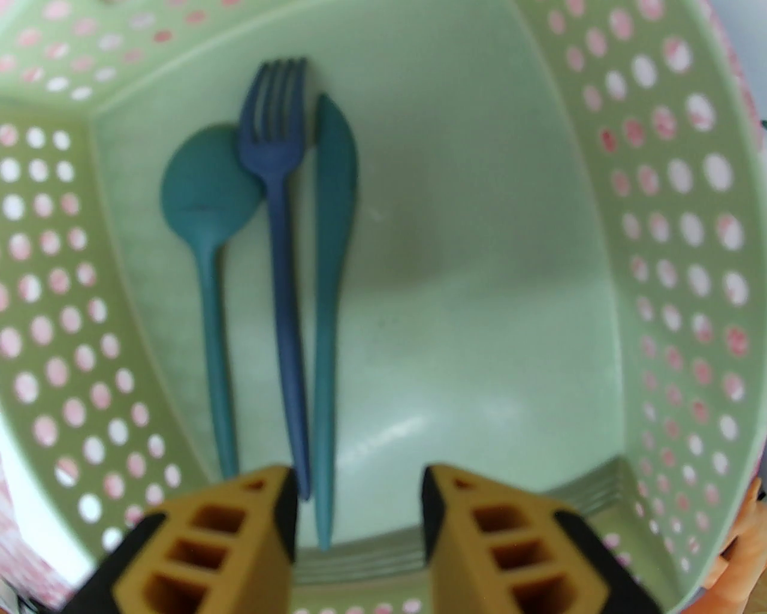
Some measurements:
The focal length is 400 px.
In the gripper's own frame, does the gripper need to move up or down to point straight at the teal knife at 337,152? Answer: up
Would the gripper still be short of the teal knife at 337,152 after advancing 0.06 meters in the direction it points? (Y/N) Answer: Y
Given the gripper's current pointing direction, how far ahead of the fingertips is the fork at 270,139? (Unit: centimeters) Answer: 7.7 centimeters
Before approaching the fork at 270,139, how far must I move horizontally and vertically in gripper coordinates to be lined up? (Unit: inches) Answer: left 1.3 inches; up 2.8 inches
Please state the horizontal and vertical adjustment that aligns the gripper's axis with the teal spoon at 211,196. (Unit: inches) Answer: left 2.1 inches; up 2.1 inches
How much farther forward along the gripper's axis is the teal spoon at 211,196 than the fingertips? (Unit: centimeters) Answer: 6.9 centimeters
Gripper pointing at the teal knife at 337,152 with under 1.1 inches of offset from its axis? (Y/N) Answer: N
